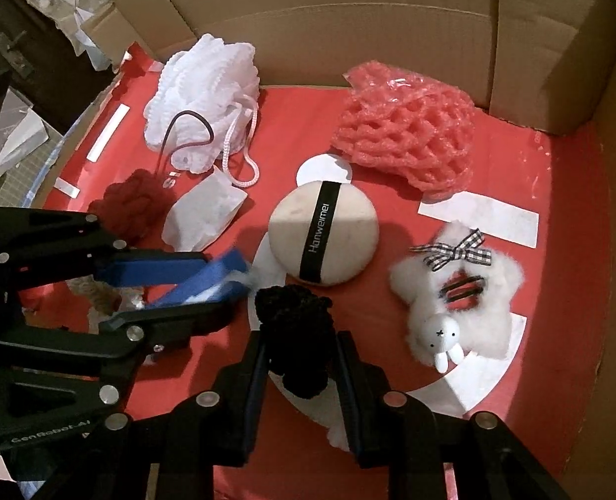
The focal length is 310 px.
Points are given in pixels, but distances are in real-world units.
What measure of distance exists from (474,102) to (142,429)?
22.1 centimetres

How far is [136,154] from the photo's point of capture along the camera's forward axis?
0.714 feet

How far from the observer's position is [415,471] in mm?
48

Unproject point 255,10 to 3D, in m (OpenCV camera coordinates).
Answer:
(-0.032, -0.156, 0.151)

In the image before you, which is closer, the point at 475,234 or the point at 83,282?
the point at 475,234

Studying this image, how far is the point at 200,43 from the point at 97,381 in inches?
7.67

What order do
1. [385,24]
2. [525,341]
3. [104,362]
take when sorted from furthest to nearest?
[385,24]
[525,341]
[104,362]

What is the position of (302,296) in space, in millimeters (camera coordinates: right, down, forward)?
(-2, 17, 113)

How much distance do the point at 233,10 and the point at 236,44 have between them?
46 millimetres

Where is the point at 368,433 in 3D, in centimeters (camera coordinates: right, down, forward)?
(1.6, 4.6, 6.6)

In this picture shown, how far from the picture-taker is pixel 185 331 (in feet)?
0.383

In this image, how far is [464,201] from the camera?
142 millimetres

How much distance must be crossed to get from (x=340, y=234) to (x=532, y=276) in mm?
97

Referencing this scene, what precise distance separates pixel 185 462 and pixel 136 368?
0.057 m

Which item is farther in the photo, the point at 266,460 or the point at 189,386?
the point at 189,386

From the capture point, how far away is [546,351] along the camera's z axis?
0.096 m

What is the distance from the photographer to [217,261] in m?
0.144

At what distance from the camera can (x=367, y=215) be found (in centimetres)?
14.2

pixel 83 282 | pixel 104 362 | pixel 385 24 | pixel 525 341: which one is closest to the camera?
pixel 104 362

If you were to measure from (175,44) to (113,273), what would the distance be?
0.671ft

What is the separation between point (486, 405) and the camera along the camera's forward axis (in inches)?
3.99

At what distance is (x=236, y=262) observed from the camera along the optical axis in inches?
5.69

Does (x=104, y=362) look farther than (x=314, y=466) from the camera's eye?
No
